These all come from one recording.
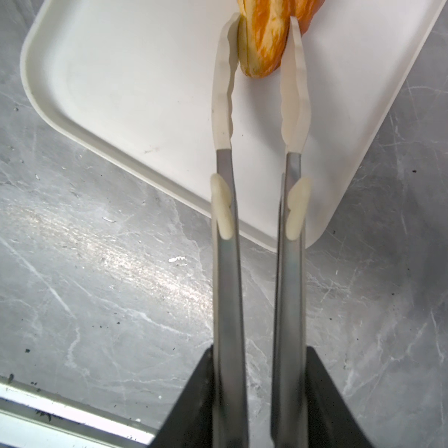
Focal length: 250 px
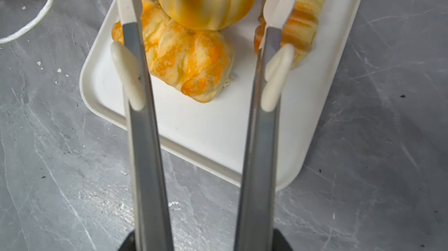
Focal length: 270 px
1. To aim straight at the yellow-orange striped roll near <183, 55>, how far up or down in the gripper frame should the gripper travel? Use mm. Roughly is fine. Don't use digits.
up: eleven millimetres
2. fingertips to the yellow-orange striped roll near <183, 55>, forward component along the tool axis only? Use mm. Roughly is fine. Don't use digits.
one hundred forty-five millimetres
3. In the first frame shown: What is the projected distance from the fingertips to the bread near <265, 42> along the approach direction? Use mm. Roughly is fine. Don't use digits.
one hundred two millimetres
